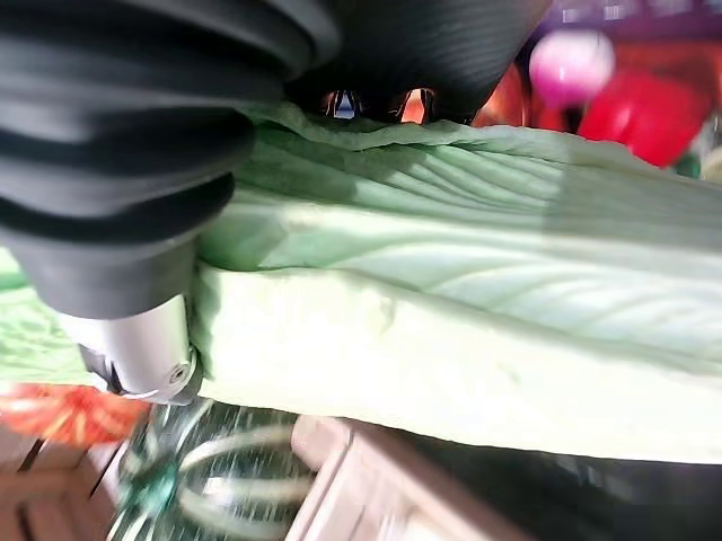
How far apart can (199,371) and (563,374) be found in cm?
8.9

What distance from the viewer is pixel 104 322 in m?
0.063

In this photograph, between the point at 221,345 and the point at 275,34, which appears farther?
the point at 221,345

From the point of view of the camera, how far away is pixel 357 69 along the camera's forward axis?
0.081 meters

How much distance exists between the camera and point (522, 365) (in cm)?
8.5

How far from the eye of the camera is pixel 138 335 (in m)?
0.068

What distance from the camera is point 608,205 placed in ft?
0.332

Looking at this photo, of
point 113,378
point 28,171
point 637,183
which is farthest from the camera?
point 637,183

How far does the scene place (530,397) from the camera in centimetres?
8.8

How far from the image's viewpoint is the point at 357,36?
0.235ft

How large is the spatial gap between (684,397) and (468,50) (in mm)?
97

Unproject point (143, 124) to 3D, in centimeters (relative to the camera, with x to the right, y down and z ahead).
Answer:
(-2.4, -2.0, 4.4)

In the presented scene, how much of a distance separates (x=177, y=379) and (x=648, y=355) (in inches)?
4.38

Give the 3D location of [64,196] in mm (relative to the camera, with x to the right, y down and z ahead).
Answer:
(-34, -11, 45)

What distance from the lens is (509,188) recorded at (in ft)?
0.319

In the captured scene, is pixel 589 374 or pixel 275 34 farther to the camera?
pixel 589 374

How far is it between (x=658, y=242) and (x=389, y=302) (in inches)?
3.05

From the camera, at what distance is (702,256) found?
9.6 centimetres

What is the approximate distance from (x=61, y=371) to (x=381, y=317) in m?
0.086

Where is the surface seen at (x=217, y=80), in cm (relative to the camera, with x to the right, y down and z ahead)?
(-1.6, -2.6, 4.6)

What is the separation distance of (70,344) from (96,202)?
6.0cm

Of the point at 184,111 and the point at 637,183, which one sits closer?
the point at 184,111

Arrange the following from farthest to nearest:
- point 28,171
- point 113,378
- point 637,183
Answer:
point 637,183
point 113,378
point 28,171
